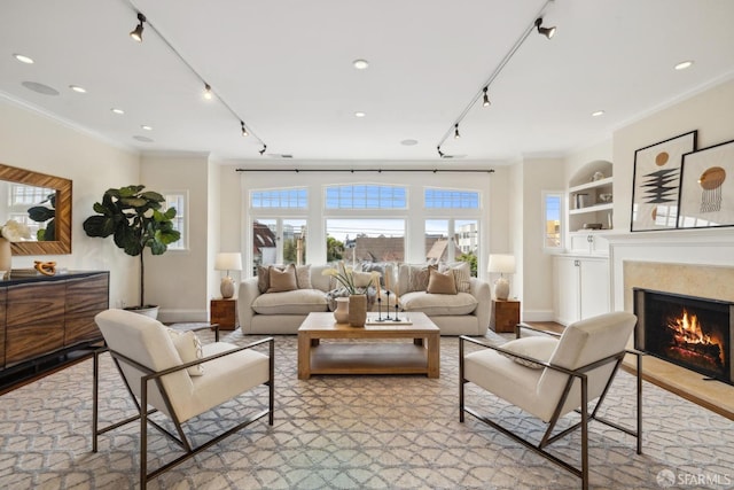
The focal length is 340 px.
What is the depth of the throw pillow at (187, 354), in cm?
193.3
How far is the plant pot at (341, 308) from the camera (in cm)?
334.6
